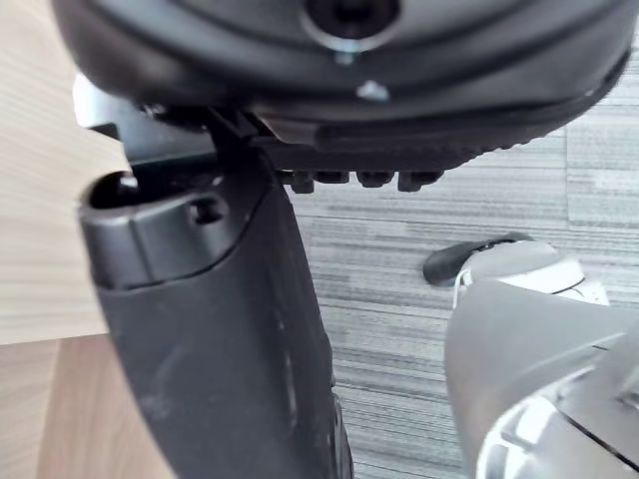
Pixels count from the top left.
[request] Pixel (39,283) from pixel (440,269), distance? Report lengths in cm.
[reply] 53.6 cm
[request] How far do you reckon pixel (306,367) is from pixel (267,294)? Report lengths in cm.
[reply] 2.4 cm
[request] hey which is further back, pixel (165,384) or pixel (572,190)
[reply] pixel (572,190)
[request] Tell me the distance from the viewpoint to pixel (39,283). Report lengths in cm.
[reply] 24.2 cm
